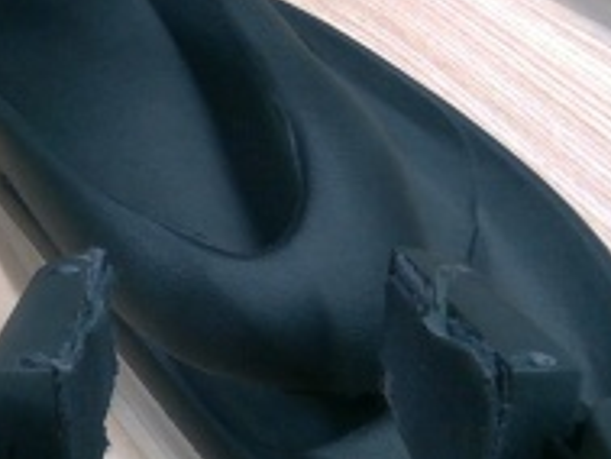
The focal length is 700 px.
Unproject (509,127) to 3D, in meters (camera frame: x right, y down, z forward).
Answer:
(0.060, -0.030, 0.226)

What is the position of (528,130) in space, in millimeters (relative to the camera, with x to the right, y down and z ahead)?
(65, -29, 225)

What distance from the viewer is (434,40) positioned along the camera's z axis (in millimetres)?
246

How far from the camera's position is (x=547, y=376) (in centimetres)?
7.7

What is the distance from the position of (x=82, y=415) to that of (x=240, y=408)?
0.089 metres

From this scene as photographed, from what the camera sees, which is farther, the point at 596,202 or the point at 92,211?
the point at 596,202

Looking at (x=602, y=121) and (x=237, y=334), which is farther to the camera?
(x=602, y=121)

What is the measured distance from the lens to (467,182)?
193mm

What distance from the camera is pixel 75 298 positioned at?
3.35 inches

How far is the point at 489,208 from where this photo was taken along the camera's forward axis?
0.625 ft

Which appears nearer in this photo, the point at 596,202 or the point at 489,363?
the point at 489,363

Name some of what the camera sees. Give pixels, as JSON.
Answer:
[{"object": "black flip-flop", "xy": [221, 205]}]

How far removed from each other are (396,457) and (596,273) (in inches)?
2.70

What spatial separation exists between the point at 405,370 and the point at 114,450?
9.8cm

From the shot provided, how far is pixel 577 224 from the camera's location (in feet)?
0.624

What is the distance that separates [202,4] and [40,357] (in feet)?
0.494

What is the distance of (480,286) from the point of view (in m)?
0.096

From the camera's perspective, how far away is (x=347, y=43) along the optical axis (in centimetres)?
22.1
